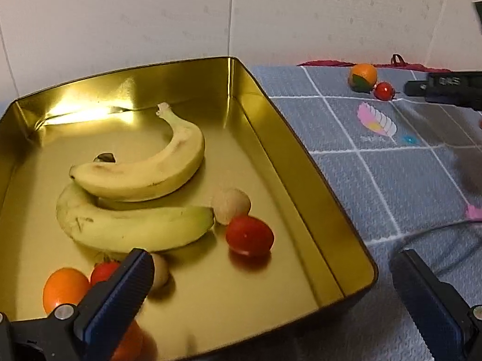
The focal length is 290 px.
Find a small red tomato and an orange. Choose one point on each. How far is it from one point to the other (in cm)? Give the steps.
Small red tomato: at (247, 235), depth ≈ 18.0 cm
Orange: at (363, 75), depth ≈ 37.0 cm
Offset in the image plane ≈ 22.3 cm
Depth offset = 37.0 - 18.0 = 19.0 cm
Total distance = √(offset in the image plane² + depth offset²) = √(22.3² + 19.0²) = 29.3 cm
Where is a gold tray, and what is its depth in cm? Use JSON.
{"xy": [40, 142], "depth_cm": 24.7}
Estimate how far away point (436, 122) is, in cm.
36.2
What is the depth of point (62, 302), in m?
0.119
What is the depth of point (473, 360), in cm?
4.3
